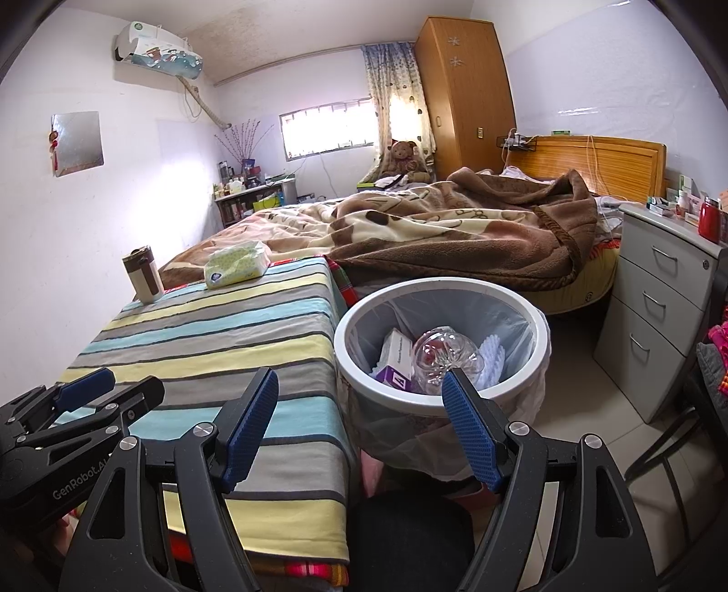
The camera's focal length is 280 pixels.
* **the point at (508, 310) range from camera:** 12.8 inches
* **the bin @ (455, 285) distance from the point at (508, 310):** 3.5 inches
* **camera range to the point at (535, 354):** 8.7 inches
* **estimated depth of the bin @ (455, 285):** 15.2 inches
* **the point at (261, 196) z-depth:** 98.1 inches
